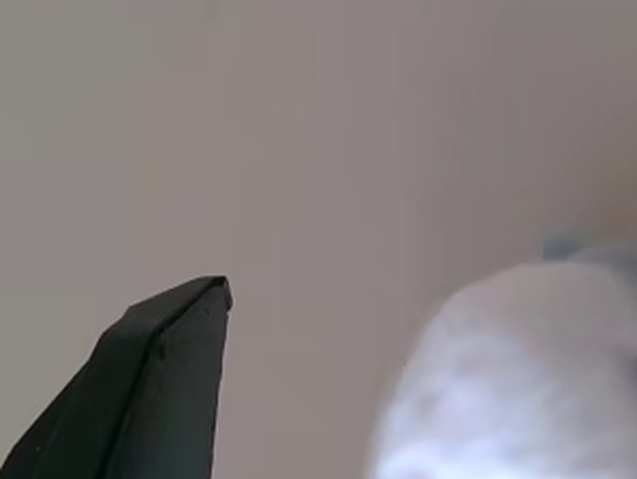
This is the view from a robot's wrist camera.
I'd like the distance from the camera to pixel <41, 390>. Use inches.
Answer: 12.8 inches
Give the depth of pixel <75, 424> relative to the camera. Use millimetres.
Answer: 86 millimetres
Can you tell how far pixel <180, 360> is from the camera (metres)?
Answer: 0.105 metres
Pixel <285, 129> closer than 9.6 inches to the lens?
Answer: nope
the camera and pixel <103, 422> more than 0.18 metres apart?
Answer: nope
